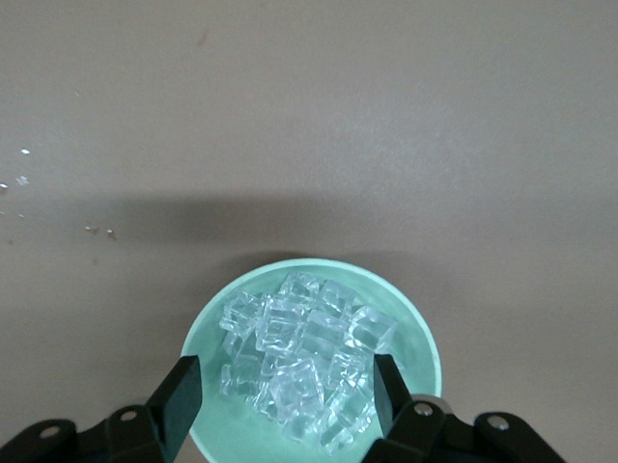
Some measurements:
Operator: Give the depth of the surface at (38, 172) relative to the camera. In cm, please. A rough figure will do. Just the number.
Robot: 23
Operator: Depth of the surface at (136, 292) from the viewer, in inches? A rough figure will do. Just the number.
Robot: 9
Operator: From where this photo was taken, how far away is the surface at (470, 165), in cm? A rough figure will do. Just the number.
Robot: 23
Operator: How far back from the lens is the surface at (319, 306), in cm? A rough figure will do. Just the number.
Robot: 21
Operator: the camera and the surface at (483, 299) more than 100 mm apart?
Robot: yes
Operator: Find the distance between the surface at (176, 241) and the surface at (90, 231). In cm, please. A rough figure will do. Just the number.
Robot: 5
